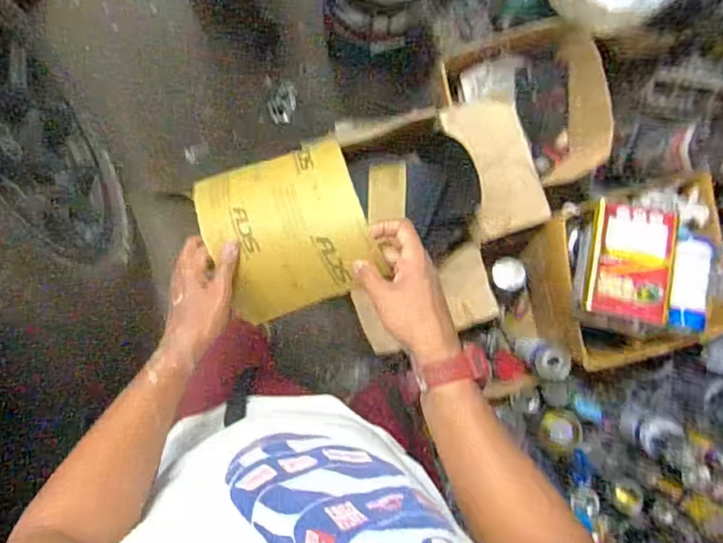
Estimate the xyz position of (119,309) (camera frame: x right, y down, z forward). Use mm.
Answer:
(-479, 75, 985)

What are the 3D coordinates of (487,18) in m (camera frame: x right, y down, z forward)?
(0.328, -0.684, 1.518)

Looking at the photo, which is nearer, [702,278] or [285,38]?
[702,278]

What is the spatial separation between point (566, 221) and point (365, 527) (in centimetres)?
107.7

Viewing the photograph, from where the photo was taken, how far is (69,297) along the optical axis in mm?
878

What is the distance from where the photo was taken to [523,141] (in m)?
1.29

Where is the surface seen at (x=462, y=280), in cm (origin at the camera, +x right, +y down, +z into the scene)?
(23.6, 2.3, 133.2)

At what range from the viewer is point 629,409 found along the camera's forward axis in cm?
147.9

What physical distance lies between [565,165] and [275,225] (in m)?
1.11

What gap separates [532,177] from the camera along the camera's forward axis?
1.29 meters

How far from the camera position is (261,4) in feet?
4.37

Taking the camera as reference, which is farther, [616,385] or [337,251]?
[616,385]

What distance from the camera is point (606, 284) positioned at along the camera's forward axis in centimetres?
117.1

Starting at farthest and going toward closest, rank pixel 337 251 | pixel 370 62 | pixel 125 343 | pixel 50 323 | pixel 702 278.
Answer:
pixel 370 62 > pixel 702 278 > pixel 125 343 > pixel 50 323 > pixel 337 251

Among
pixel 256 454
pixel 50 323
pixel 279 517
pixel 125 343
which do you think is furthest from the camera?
pixel 125 343

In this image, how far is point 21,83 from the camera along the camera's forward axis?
1.03m

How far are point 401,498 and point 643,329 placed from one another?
0.94 m

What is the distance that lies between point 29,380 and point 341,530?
2.072 feet

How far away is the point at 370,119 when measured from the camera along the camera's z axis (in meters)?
1.43

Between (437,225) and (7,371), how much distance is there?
40.02 inches

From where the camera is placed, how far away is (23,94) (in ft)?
3.41

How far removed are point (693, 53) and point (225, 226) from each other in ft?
4.50

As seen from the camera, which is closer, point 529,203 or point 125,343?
point 125,343
